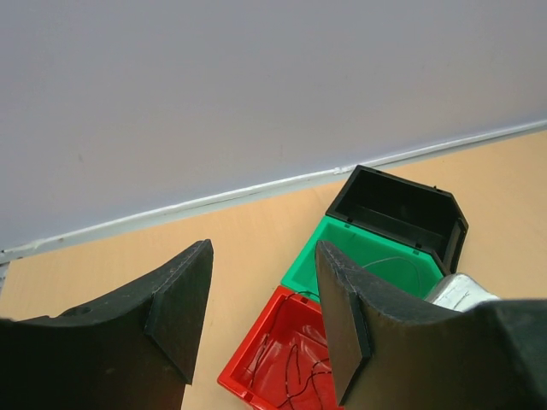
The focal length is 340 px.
### How do the spot at pixel (296, 185) and the spot at pixel (136, 115) compare, which is closer to the camera?
the spot at pixel (136, 115)

### How far away does the spot at pixel (501, 104) sit from the point where this was shot? Roughly is fine.
65 cm

### Find the depth of the spot at pixel (97, 128). Roughly is fine.
45 cm

